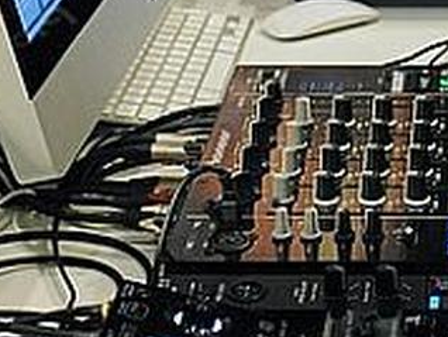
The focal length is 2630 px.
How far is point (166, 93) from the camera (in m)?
2.46
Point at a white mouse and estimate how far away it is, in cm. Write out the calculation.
Pixel: (316, 19)
Edge pixels: (261, 26), (379, 11)
Size in the image = √((379 − 261)² + (26 − 11)²) = 119 px
Physical size ≈ 11.9 cm
Depth = focal length × physical size ÷ size in the image = 2630 × 11.9 ÷ 119 = 263.0 cm
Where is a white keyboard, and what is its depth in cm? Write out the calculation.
Pixel: (181, 64)
Edge pixels: (109, 119), (244, 16)
Size in the image = √((244 − 109)² + (119 − 16)²) = 170 px
Physical size ≈ 16.3 cm
Depth = focal length × physical size ÷ size in the image = 2630 × 16.3 ÷ 170 = 252.2 cm
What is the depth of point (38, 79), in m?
2.08
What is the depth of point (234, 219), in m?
2.08
